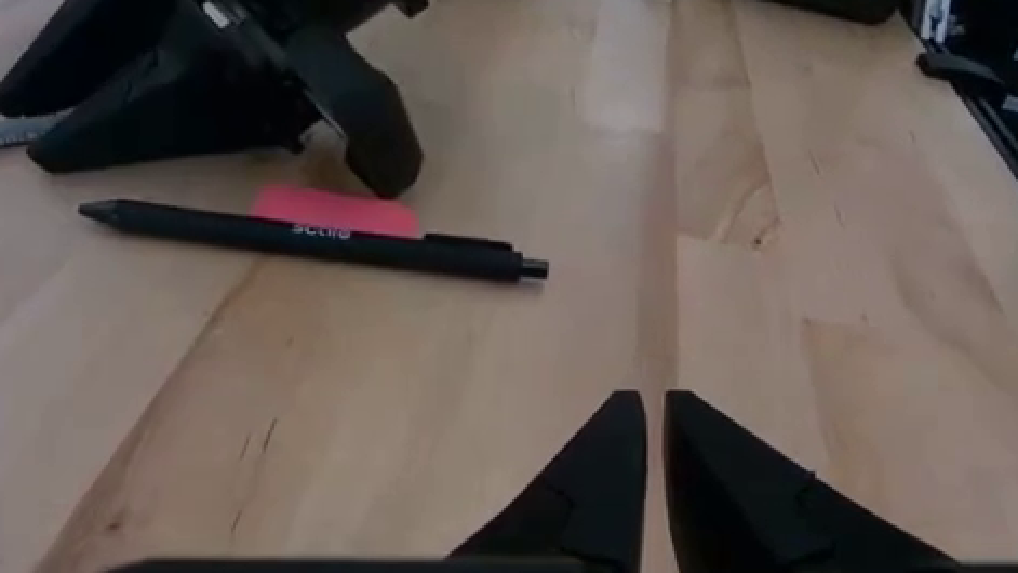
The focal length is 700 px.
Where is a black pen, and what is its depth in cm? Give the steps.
Position in the image: (314, 238)
Endpoints: (82, 215), (548, 267)
Size in the image = √((548 − 82)² + (267 − 215)²) = 469 px
Real size ≈ 14.6 cm
Distance = focal length × real size ÷ size in the image = 700 × 14.6 ÷ 469 = 21.8 cm
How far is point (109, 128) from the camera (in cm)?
23.5
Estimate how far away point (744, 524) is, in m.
0.067
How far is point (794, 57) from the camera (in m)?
0.446
